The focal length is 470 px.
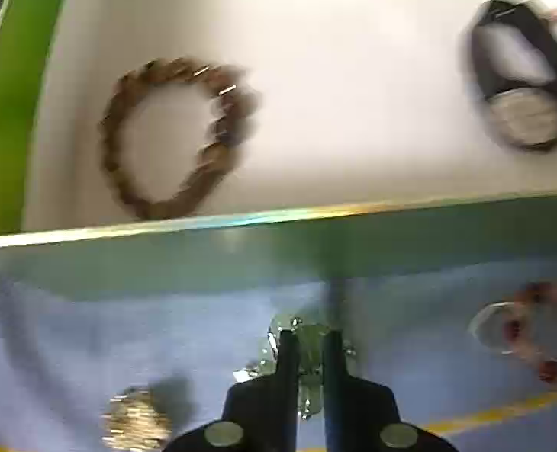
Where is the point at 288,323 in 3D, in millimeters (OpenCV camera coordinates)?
(3, 32, 151)

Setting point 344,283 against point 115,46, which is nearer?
point 344,283

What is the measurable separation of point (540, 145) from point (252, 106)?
0.377 feet

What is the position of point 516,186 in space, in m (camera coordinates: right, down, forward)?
(0.093, -0.016, 0.166)

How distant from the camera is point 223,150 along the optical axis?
0.553 ft

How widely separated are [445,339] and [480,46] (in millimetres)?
111

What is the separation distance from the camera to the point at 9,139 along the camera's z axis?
0.120 metres

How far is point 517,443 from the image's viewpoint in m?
0.137

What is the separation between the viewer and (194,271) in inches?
4.93

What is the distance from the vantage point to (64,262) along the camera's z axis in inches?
4.19

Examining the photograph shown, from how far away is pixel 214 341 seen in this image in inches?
6.04

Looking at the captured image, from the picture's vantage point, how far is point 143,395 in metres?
0.141

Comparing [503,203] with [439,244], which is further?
[439,244]

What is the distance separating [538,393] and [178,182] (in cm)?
15.3

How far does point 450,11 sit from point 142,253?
17.9 cm

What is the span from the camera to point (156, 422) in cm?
13.5

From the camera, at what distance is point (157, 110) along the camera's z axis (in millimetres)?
180

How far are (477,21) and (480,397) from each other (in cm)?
14.5

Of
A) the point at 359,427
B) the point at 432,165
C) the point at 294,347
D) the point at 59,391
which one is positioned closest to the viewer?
the point at 359,427

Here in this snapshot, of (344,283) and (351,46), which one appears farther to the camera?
(351,46)

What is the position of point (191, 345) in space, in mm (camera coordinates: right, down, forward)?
(-29, 40, 153)

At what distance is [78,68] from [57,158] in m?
0.043

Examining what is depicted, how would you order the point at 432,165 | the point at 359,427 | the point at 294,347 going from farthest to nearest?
the point at 432,165
the point at 294,347
the point at 359,427
